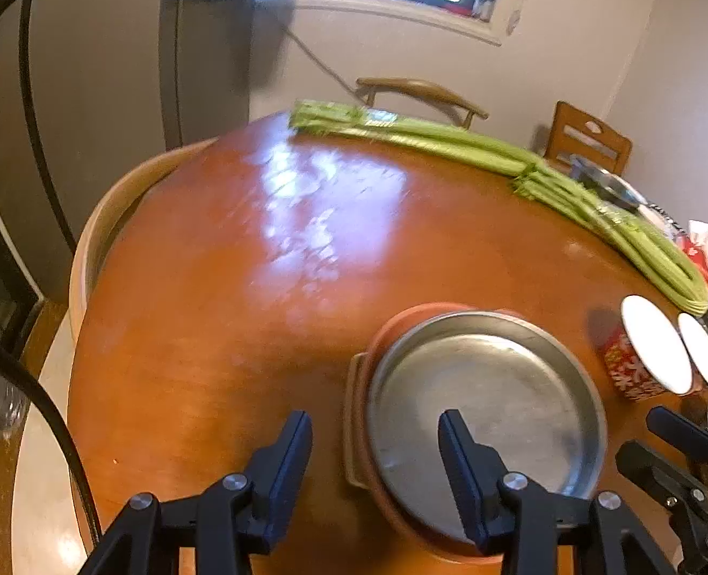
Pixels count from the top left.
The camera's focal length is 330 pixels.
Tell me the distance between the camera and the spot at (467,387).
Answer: 17.6 cm, roughly.
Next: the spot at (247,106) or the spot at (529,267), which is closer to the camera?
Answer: The nearer one is the spot at (529,267).
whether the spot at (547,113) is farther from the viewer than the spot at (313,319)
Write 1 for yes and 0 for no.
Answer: 1
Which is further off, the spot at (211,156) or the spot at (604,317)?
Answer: I think the spot at (211,156).
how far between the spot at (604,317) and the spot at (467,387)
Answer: About 23.8 cm.
